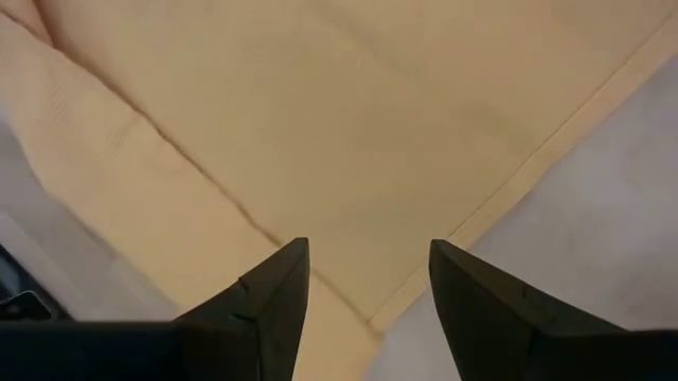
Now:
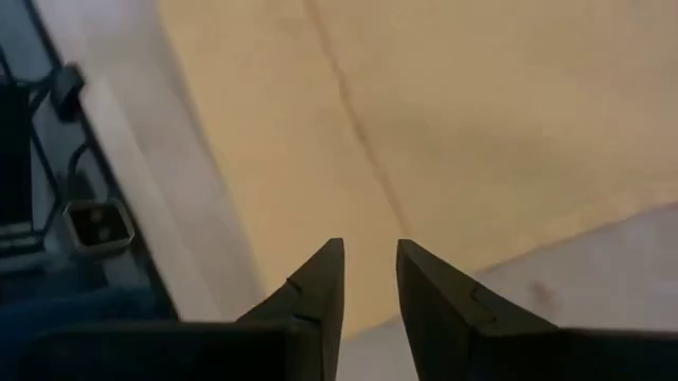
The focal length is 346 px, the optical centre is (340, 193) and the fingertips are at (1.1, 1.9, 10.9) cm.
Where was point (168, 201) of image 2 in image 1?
[74, 278]
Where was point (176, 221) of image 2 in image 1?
[86, 292]
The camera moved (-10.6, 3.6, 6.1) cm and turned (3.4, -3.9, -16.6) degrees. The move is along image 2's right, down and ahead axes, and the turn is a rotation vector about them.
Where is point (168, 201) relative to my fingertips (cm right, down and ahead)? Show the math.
Same point in image 1: (74, 278)
Lens distortion: small
With the camera's turn undone = (74, 278) rotated by (-3.4, 3.9, 16.6) degrees = (92, 221)
Disparity in x = 92 − 168 = -76 px
Pixels from centre = 92 − 340 = -248 px
Depth = (focal length × move right − pixels from centre × move ahead) ÷ disparity = (346 × (-10.6) − (-248) × 6.1) ÷ (-76) = (-3667.6 − (-1512.8)) ÷ (-76) = -2154.8 ÷ (-76) = 28.4 cm
Right of the camera = (x − centre x) × depth ÷ focal length = (168 − 340) × 28.4 ÷ 346 = -14.1 cm
Down from the camera = (y − centre y) × depth ÷ focal length = (201 − 193) × 28.4 ÷ 346 = 0.7 cm
Offset = (right, down, depth) − fingertips = (-14.1, 0.7, 28.4) − (1.1, 1.9, 10.9) = (-15.2, -1.2, 17.5) cm
Is that point where the fingertips would close? no
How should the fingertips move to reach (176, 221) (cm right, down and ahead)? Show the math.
Same point in image 1: (86, 292)
Lens distortion: small
With the camera's turn undone = (86, 292) rotated by (-3.4, 3.9, 16.6) degrees = (98, 238)
Disparity in x = 98 − 176 = -78 px
Pixels from centre = 98 − 340 = -242 px
Depth = (focal length × move right − pixels from centre × move ahead) ÷ disparity = (346 × (-10.6) − (-242) × 6.1) ÷ (-78) = (-3667.6 − (-1476.2)) ÷ (-78) = -2191.4 ÷ (-78) = 28.1 cm
Right of the camera = (x − centre x) × depth ÷ focal length = (176 − 340) × 28.1 ÷ 346 = -13.3 cm
Down from the camera = (y − centre y) × depth ÷ focal length = (221 − 193) × 28.1 ÷ 346 = 2.3 cm
Offset = (right, down, depth) − fingertips = (-13.3, 2.3, 28.1) − (1.1, 1.9, 10.9) = (-14.4, 0.4, 17.2) cm
Is that point where the fingertips would close? no
